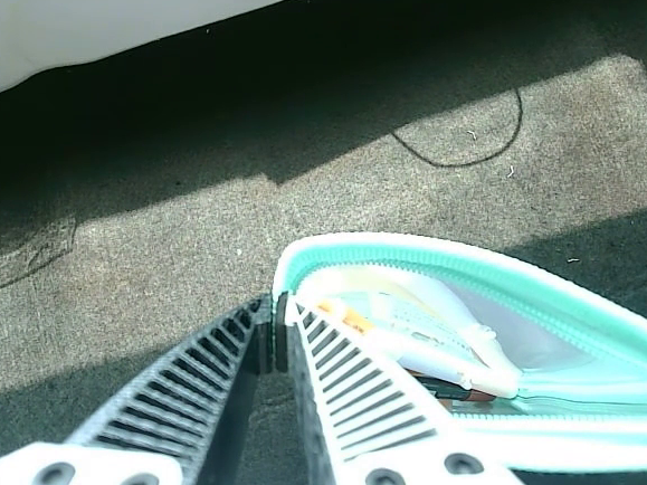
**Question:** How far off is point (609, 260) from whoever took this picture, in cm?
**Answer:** I'd estimate 24.9 centimeters.

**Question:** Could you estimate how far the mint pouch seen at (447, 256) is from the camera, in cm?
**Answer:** 15.9 centimeters.

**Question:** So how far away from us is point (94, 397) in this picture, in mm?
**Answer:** It's 246 millimeters away.

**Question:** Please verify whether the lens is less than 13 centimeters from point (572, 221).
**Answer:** No.

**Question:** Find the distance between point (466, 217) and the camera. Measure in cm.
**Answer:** Roughly 24.9 centimeters.

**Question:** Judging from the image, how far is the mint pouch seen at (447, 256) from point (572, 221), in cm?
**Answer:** Estimated: 12.2 centimeters.

